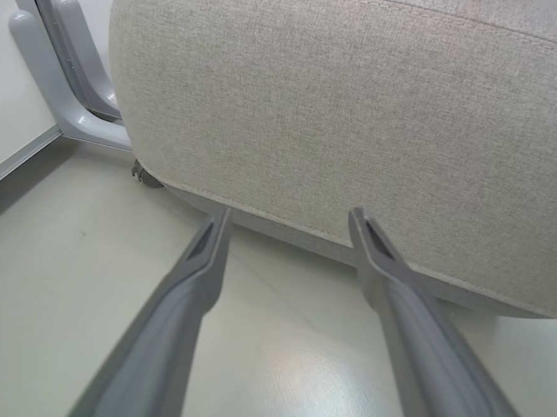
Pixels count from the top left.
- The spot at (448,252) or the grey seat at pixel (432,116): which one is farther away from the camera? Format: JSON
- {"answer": "spot at (448,252)"}
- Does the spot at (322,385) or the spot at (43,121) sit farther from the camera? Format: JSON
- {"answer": "spot at (43,121)"}
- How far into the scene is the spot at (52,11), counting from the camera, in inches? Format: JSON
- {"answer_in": 17.2}
